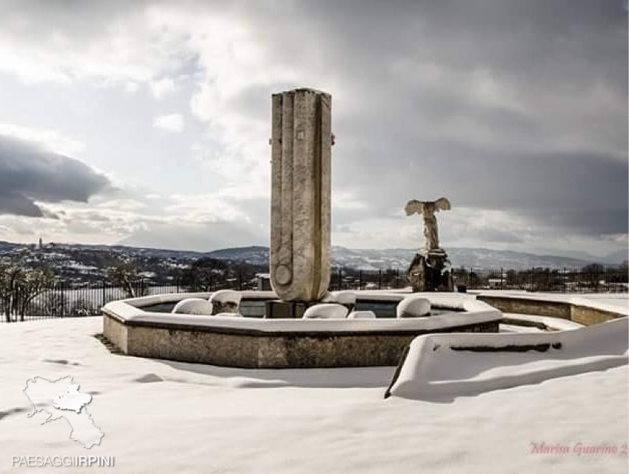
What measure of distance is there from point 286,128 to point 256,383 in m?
5.54

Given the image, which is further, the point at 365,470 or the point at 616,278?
the point at 616,278

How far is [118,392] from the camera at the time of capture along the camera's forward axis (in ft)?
19.2

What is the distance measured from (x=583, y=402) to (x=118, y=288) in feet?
97.1

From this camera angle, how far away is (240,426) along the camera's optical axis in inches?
160

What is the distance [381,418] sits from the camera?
165 inches

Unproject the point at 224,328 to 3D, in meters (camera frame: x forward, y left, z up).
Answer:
(7.73, 1.38, -1.40)

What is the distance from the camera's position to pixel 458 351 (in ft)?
20.4

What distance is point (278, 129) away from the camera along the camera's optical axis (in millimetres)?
10414

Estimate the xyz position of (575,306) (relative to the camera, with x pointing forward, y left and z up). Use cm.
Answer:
(1228, -635, -170)

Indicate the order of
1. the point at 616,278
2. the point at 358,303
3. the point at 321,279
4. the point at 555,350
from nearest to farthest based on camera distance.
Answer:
the point at 555,350, the point at 321,279, the point at 358,303, the point at 616,278

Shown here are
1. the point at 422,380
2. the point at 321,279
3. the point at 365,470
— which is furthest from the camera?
the point at 321,279

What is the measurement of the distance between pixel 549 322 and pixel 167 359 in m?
8.83

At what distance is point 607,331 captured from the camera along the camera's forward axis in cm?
727

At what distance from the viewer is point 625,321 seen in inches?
295

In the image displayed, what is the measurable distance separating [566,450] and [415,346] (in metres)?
2.44

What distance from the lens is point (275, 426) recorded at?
4.04 metres

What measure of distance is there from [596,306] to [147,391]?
9641 mm

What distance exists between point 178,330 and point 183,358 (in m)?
0.45

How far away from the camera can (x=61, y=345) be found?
9266mm

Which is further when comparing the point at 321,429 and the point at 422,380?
the point at 422,380

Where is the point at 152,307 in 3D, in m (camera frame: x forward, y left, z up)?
(11.47, 3.69, -1.61)

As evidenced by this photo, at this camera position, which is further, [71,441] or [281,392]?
[281,392]
